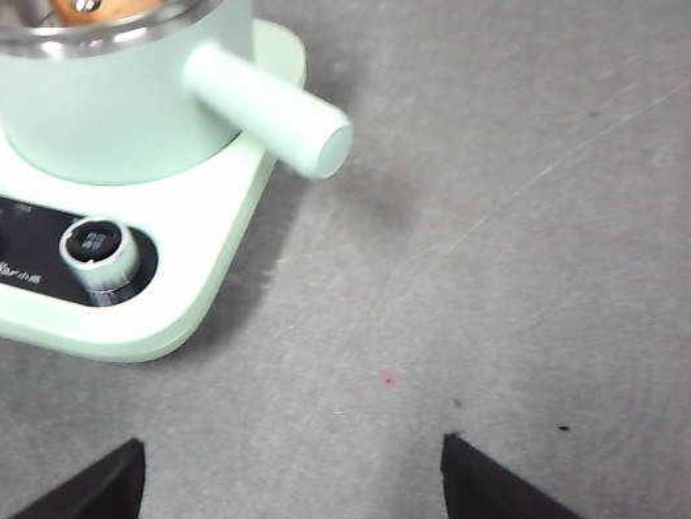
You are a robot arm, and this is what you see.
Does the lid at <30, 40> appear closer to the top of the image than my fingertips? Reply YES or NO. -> YES
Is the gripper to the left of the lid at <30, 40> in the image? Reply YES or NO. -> NO
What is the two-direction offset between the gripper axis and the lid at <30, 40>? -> left by 11.1 cm / up by 8.9 cm
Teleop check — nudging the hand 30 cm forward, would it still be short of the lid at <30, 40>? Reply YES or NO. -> NO
